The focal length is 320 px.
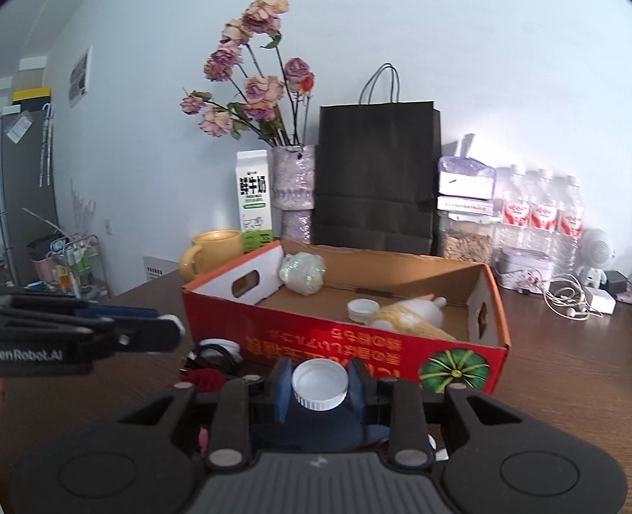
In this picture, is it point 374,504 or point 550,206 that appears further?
point 550,206

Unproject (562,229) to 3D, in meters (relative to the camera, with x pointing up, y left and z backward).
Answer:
(0.069, -0.489, -0.487)

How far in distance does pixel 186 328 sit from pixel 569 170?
0.761m

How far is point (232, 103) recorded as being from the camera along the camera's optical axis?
2.222 ft

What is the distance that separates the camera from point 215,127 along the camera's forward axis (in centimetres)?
62.7

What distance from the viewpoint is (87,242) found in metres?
1.503

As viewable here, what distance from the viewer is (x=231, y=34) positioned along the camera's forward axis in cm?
53.7

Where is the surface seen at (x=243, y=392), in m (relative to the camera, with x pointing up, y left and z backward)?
(-0.037, 0.021, -0.081)

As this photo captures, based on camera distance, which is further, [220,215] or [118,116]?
[118,116]

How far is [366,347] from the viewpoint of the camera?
25.0cm

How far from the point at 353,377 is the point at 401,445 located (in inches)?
2.19

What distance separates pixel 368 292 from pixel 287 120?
1.525 feet

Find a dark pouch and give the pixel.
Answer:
(319, 426)

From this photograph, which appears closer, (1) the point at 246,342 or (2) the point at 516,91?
(1) the point at 246,342

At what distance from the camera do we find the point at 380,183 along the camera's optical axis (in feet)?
1.994

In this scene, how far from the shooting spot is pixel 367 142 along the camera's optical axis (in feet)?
1.981

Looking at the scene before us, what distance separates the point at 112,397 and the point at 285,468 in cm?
30.0

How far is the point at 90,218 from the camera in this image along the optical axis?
5.183 ft
